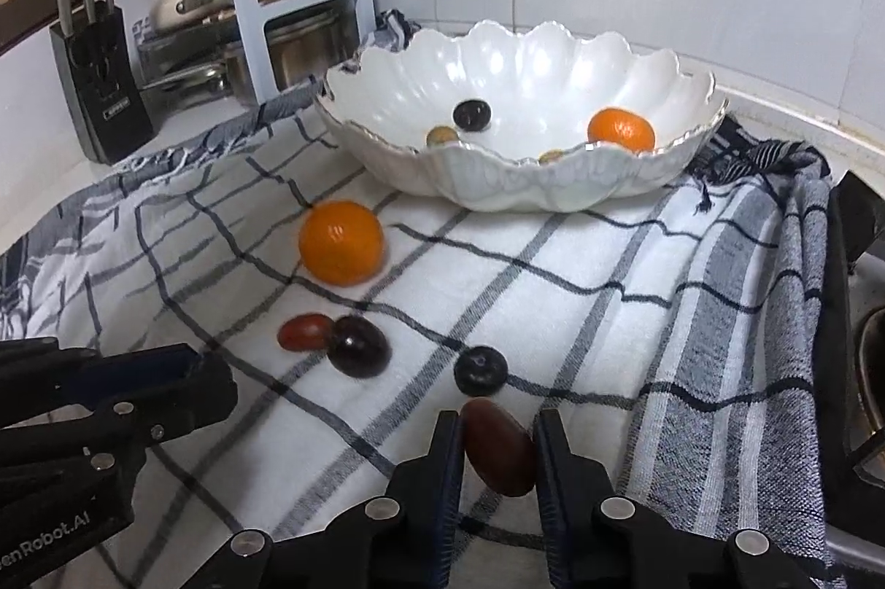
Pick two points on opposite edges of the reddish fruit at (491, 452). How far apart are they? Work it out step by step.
True size ≈ 1.8 cm
Edges: (472, 469), (522, 426)
Size in the image = sqrt((522 - 472)^2 + (469 - 426)^2) = 66 px
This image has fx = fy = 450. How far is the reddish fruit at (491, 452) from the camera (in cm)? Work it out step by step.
Depth = focal length * true size / size in the image = 450 * 1.8 / 66 = 12.3 cm
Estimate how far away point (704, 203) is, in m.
0.272
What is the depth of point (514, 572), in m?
0.130
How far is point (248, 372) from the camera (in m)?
0.189
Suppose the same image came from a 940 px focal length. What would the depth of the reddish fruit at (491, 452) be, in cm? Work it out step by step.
Depth = focal length * true size / size in the image = 940 * 1.8 / 66 = 25.6 cm
